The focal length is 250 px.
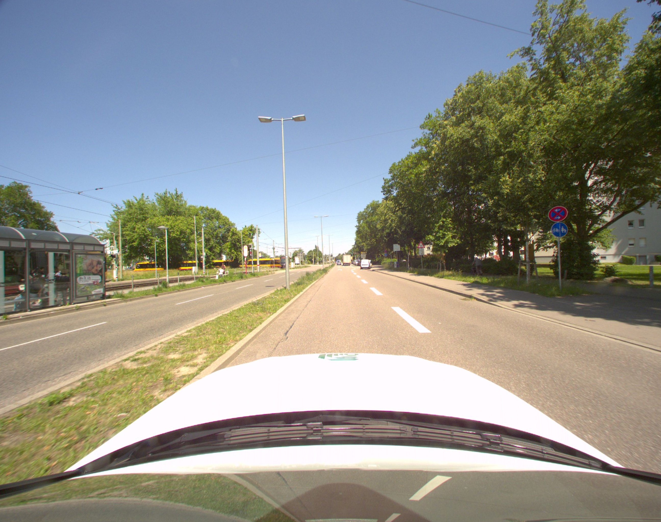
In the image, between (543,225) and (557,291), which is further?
(543,225)

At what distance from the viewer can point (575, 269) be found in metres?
14.2

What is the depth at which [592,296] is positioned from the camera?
8.79 meters

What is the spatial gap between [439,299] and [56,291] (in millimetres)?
14944

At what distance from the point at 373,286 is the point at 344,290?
2504 mm

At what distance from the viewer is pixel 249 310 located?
24.7ft

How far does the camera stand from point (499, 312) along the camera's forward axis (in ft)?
24.0

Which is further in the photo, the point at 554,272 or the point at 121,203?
the point at 121,203

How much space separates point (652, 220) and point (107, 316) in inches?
2329

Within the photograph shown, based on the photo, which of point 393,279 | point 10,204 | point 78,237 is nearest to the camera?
point 78,237

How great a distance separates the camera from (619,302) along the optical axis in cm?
758

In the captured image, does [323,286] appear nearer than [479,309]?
No

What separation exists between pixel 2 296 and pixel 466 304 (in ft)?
50.4

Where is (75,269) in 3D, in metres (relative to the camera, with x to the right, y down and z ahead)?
(-10.73, 0.39, 10.22)

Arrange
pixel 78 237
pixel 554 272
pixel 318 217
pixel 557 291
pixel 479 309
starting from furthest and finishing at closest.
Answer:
pixel 318 217
pixel 554 272
pixel 78 237
pixel 557 291
pixel 479 309

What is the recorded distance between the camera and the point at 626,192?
42.7 ft

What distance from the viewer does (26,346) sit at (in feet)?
17.2

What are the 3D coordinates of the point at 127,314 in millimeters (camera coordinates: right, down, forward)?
(-7252, 1886, 8653)

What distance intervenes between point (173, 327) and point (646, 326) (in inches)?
425

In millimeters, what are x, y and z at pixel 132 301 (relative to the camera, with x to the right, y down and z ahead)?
(-10038, 2041, 12255)

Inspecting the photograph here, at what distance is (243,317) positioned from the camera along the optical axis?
6.55 m

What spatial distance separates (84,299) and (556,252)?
2594cm

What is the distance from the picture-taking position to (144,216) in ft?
187
